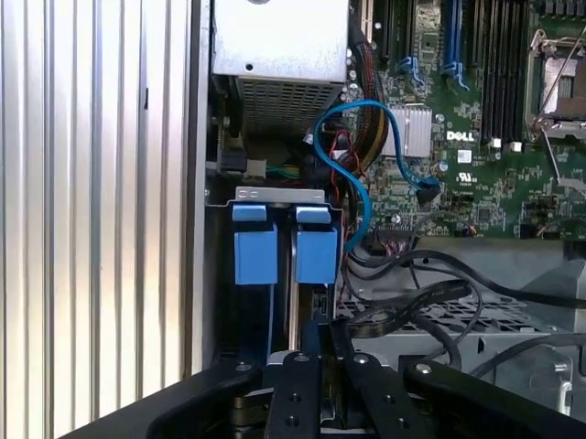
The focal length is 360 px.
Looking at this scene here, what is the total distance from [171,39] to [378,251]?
26.4 centimetres

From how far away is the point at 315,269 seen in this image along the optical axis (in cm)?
18.1

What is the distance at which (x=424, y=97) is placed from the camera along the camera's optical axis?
320 mm

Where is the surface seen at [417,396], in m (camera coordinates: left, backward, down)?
(-0.033, -0.095, 0.045)

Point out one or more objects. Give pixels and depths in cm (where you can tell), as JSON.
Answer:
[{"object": "blue wire", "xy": [366, 203]}, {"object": "flat black wire", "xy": [412, 302]}, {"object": "disk", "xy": [316, 256], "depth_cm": 18.1}]

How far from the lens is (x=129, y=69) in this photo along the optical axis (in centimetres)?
31.5

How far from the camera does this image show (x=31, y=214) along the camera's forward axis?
12.09 inches

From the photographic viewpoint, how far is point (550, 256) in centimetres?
35.7

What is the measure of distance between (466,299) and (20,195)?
412 mm

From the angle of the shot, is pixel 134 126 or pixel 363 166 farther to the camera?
pixel 134 126

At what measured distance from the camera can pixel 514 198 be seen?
1.110 ft

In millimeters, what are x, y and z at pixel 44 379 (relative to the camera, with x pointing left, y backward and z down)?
(216, -312, 135)

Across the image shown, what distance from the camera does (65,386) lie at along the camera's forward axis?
315 millimetres

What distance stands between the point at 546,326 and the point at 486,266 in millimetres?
85

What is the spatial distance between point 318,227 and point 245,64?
8.4cm

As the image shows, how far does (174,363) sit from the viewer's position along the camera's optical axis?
326 mm

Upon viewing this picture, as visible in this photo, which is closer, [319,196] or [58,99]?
[319,196]

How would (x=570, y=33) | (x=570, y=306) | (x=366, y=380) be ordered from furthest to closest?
1. (x=570, y=33)
2. (x=570, y=306)
3. (x=366, y=380)
